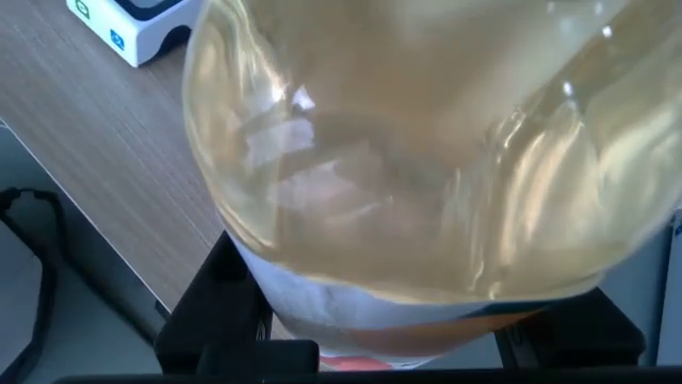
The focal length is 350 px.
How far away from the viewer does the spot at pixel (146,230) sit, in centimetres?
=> 34.5 centimetres.
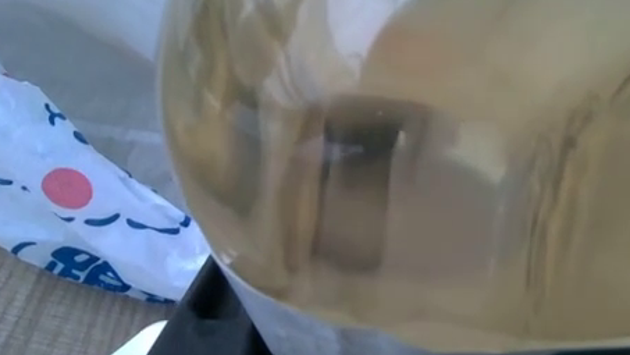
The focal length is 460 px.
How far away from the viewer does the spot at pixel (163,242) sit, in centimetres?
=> 17.6 centimetres.
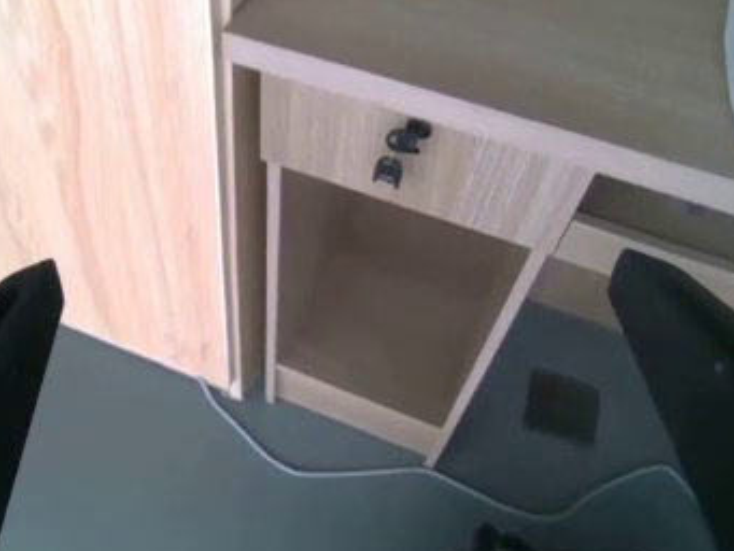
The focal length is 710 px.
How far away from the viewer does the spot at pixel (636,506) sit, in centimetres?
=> 112.1 centimetres.
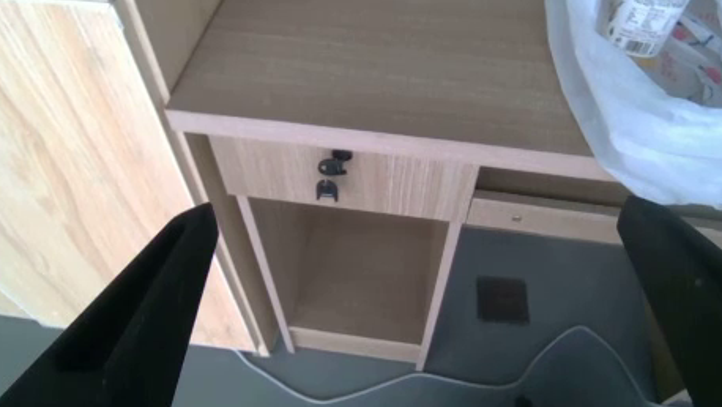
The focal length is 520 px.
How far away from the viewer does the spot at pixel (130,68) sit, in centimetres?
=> 48.3 centimetres.
